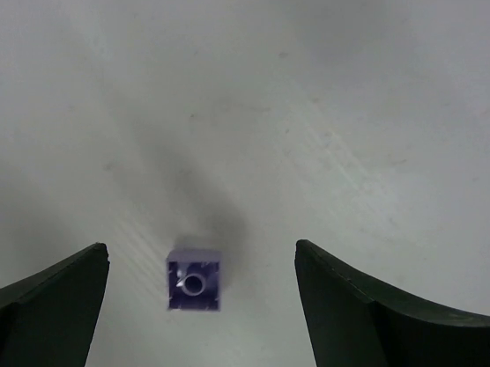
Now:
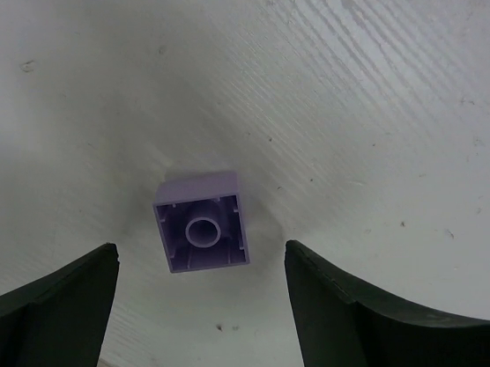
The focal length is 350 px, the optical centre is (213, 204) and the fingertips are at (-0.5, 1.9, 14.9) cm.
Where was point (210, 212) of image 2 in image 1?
[200, 272]
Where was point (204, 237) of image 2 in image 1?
[193, 288]
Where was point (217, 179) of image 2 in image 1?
[208, 252]
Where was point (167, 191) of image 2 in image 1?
[174, 254]
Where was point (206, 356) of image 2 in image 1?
out of view
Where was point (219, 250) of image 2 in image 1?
[201, 299]
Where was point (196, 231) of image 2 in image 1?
[189, 284]
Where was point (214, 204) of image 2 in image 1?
[203, 267]
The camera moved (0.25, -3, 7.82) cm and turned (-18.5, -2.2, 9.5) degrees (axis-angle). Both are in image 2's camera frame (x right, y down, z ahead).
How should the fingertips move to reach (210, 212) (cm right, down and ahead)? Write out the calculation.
In image 1: (200, 272)
Lens distortion: small
Without the rotation = (200, 272) rotated by (18.5, 2.2, -9.5) degrees = (215, 158)
Disparity in y = 158 - 212 = -54 px
Pixels from centre = 158 - 204 = -46 px
Depth = (focal length * move down - pixels from centre * move ahead) / disparity = (350 * (-3) - (-46) * 7.82) / (-54) = (-1050 - (-359.72)) / (-54) = -690.28 / (-54) = 12.8 cm
Right of the camera = (x - centre x) * depth / focal length = (210 - 213) * 12.8 / 350 = -0.1 cm
Down from the camera = (y - centre y) * depth / focal length = (212 - 204) * 12.8 / 350 = 0.3 cm
Offset = (right, down, depth) - fingertips = (-0.1, 0.3, 12.8) - (-0.5, 1.9, 14.9) = (0.4, -1.6, -2.1) cm
Between the fingers? no
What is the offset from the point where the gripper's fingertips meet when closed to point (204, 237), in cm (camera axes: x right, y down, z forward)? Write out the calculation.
In image 1: (193, 288)
Lens distortion: small
Without the rotation = (193, 288) rotated by (18.5, 2.2, -9.5) degrees = (211, 175)
Disparity in y = 175 - 237 = -62 px
Pixels from centre = 175 - 204 = -29 px
Depth = (focal length * move down - pixels from centre * move ahead) / disparity = (350 * (-3) - (-29) * 7.82) / (-62) = (-1050 - (-226.78)) / (-62) = -823.22 / (-62) = 13.3 cm
Right of the camera = (x - centre x) * depth / focal length = (204 - 213) * 13.3 / 350 = -0.3 cm
Down from the camera = (y - centre y) * depth / focal length = (237 - 204) * 13.3 / 350 = 1.3 cm
Offset = (right, down, depth) - fingertips = (-0.3, 1.3, 13.3) - (-0.5, 1.9, 14.9) = (0.2, -0.6, -1.6) cm
Between the fingers? maybe
